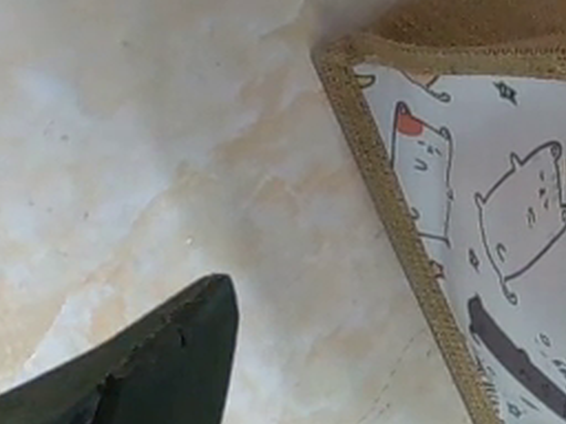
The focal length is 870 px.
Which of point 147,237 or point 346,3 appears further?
point 346,3

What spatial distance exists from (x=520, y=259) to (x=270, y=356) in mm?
114

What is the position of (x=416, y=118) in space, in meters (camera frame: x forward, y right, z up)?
(0.313, 0.049, 0.034)

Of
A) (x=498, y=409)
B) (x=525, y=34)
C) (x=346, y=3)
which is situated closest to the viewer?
(x=525, y=34)

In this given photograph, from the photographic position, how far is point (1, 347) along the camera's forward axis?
30.1cm

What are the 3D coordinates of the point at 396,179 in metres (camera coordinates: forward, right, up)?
(0.351, 0.047, 0.013)

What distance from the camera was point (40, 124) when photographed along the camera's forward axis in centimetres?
29.6

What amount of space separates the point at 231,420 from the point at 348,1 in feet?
0.558

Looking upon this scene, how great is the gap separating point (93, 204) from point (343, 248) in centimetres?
10.2

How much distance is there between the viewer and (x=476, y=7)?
33.6 centimetres

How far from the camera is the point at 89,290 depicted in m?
0.311

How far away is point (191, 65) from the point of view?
0.315 metres

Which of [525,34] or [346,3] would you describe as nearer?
[525,34]

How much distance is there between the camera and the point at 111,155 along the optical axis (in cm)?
30.8

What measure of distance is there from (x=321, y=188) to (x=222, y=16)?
7.7cm

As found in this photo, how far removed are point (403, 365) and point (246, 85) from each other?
0.468ft

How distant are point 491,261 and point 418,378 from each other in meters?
0.099

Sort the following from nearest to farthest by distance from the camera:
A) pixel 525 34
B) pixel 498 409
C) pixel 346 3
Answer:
1. pixel 525 34
2. pixel 346 3
3. pixel 498 409

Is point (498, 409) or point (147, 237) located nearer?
point (147, 237)

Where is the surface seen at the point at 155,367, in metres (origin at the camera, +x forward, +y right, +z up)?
(0.112, -0.015, -0.019)

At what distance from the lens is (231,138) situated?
326 mm

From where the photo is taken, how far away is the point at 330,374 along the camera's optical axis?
1.187ft

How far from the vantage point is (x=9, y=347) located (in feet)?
0.992
